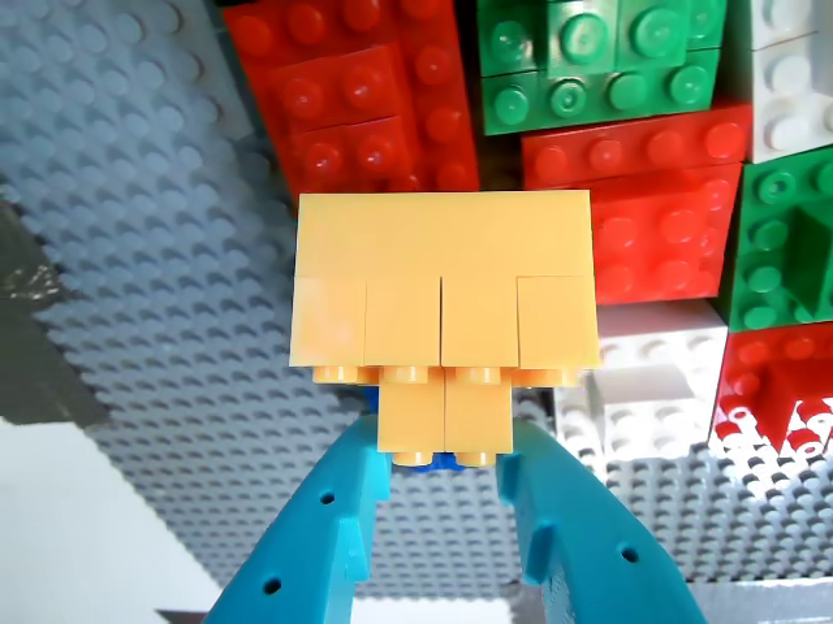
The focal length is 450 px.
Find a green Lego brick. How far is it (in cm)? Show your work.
Location: (527, 100)
Endpoints: (485, 107), (713, 78)
Apparent size = √((713 - 485)² + (107 - 78)²) = 230 px
True size ≈ 3.0 cm
Distance from the camera = focal length × true size / apparent size = 450 × 3.0 / 230 = 5.9 cm
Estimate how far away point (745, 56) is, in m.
0.059
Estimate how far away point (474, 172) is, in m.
0.068
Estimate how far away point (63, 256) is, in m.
0.109
